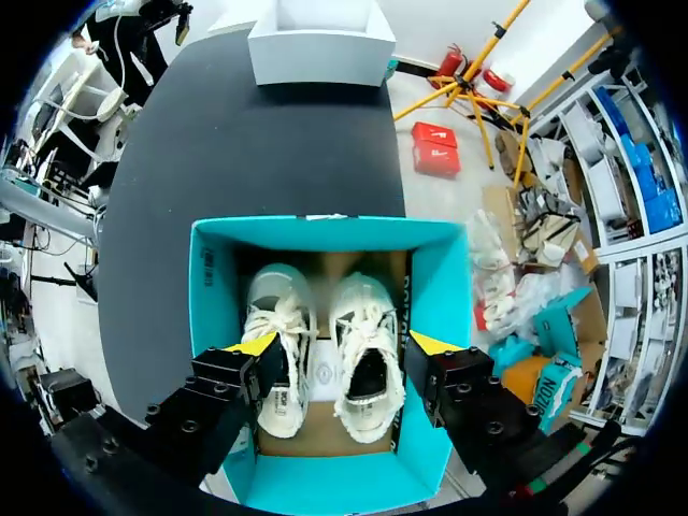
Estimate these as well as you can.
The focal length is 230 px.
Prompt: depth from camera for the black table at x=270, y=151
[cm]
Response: About 37.0 cm.

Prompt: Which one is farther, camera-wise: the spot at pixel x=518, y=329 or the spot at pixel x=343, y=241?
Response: The spot at pixel x=518, y=329 sits farther back.

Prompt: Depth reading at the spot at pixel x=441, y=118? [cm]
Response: I'd estimate 137.7 cm.

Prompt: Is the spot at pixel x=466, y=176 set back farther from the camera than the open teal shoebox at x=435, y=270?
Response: Yes.

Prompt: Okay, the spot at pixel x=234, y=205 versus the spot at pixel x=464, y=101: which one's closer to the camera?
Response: The spot at pixel x=234, y=205, I think.

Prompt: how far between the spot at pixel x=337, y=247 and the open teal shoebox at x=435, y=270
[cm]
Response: Somewhere around 14.0 cm.

